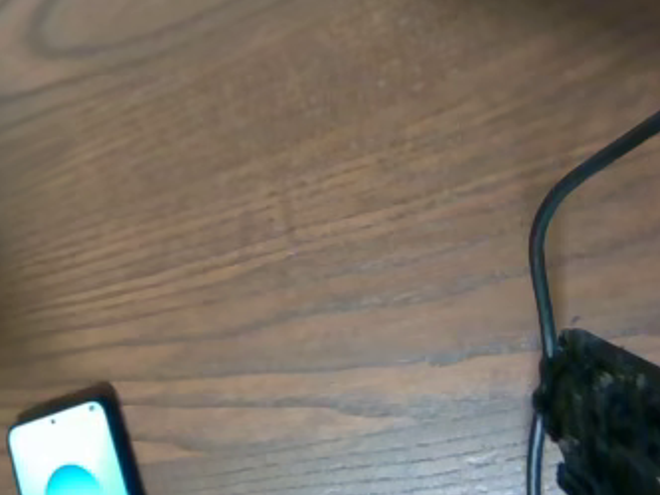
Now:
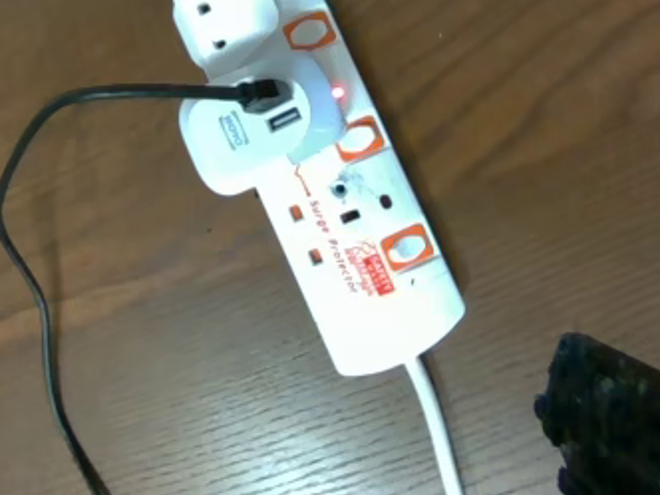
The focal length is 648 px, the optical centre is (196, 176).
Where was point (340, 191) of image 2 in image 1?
out of view
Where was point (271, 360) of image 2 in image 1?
out of view
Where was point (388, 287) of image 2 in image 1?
out of view
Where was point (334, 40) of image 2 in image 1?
out of view
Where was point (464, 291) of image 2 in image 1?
out of view
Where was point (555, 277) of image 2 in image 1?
out of view
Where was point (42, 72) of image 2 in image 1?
[559, 12]
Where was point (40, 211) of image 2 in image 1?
[536, 210]
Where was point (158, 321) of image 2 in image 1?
out of view
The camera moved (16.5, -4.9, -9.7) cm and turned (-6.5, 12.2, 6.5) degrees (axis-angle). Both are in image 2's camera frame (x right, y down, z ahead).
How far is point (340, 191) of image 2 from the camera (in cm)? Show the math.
In image 1: out of view, so can't triangulate
Depth ≈ 29.7 cm
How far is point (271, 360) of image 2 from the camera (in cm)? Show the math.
In image 1: out of view, so can't triangulate
Depth ≈ 33.6 cm
